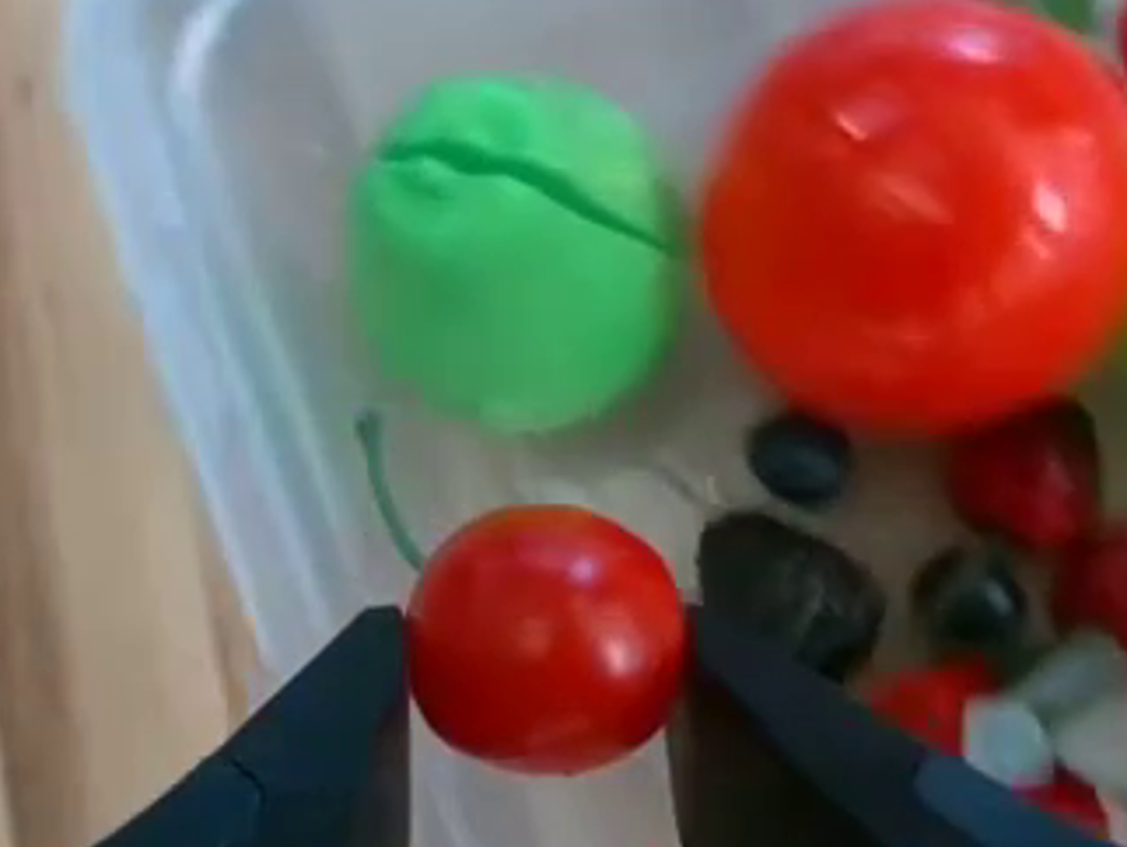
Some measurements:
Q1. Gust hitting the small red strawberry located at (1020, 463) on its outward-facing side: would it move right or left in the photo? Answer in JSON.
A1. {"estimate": "left"}

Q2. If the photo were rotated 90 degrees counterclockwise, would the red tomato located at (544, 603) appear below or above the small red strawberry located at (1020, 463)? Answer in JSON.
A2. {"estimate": "below"}

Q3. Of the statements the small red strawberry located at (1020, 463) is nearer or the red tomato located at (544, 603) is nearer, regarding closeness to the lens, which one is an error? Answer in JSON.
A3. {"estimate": "the small red strawberry is nearer"}

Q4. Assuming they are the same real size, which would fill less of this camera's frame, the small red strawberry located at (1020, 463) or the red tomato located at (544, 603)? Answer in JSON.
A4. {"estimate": "the small red strawberry"}

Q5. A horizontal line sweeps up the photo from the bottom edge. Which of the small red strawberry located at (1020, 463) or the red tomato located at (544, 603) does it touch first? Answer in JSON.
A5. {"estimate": "the red tomato"}

